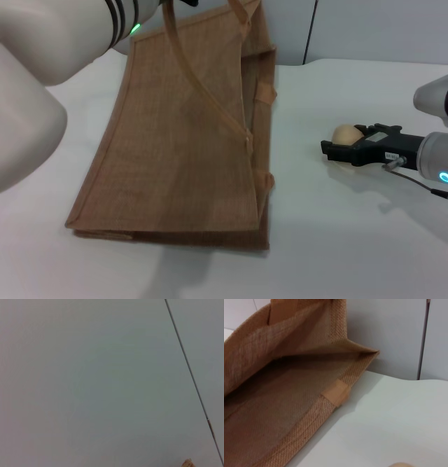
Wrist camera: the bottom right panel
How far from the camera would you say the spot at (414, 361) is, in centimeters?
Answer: 35 cm
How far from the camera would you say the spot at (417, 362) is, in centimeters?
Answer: 35 cm
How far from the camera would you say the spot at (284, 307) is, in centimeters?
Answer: 26 cm
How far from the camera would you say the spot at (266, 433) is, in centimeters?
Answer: 28 cm
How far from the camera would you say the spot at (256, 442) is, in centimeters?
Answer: 27 cm
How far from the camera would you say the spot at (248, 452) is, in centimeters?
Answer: 26 cm
